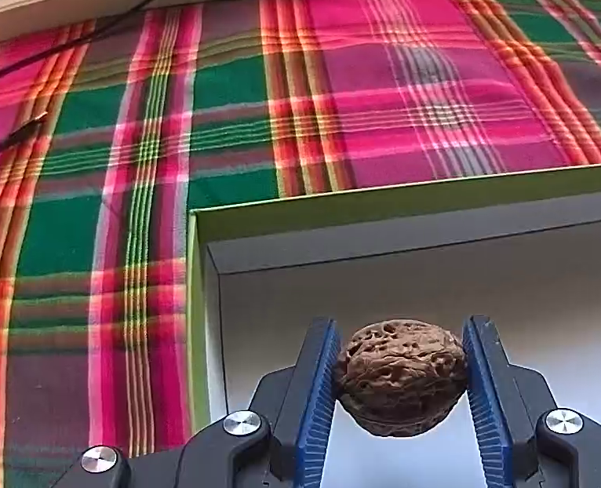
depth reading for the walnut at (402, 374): 10 centimeters
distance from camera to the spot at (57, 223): 18 centimeters
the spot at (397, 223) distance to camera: 15 centimeters
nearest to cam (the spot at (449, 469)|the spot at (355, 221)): The spot at (449, 469)
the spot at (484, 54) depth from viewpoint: 24 centimeters
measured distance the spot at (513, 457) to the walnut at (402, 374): 4 centimeters
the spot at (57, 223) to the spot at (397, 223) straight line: 14 centimeters
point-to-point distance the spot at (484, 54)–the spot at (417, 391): 21 centimeters
